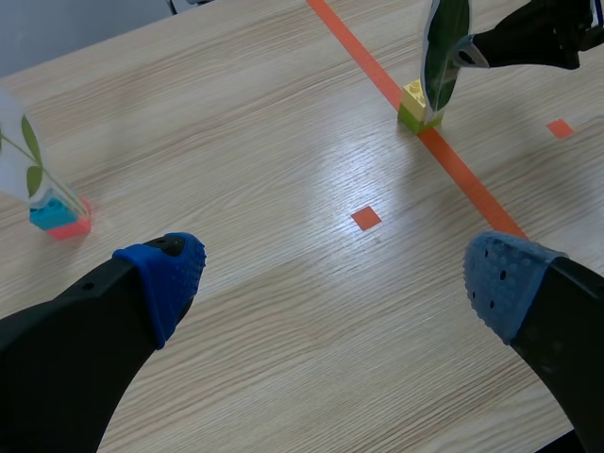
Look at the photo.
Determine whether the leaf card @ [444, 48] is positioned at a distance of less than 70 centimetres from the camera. Yes
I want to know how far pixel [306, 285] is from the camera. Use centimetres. About 31.4 centimetres
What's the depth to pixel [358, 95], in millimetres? About 398 millimetres
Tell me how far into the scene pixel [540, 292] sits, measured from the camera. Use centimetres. About 8.4 centimetres
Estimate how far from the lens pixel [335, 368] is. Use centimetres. About 28.3 centimetres
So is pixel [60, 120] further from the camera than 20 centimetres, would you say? Yes
